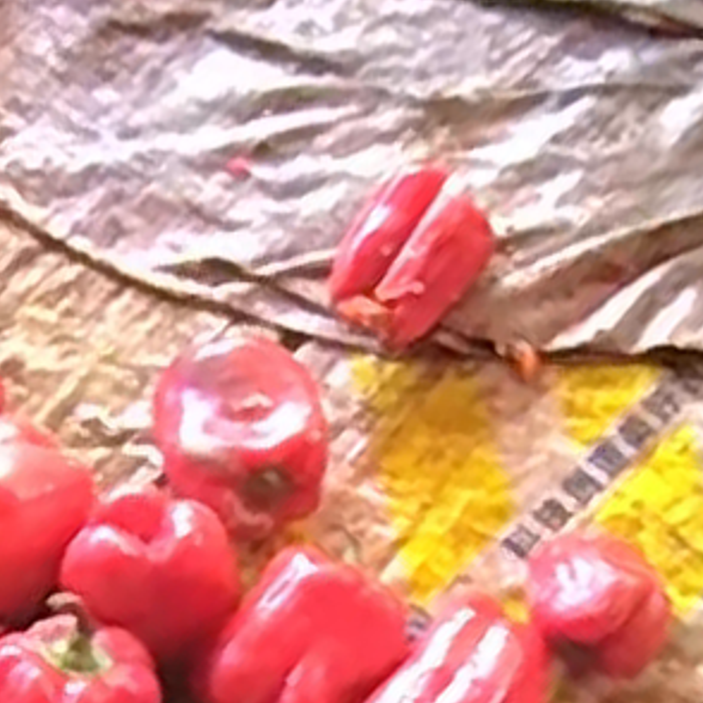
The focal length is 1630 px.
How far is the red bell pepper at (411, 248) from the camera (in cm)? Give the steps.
Endpoints: (463, 187), (357, 325)
Physical size ≈ 10.3 cm
Apparent size = sqrt((463 - 357)^2 + (325 - 187)^2) = 174 px
Depth = focal length * physical size / apparent size = 1630 * 10.3 / 174 = 96.5 cm
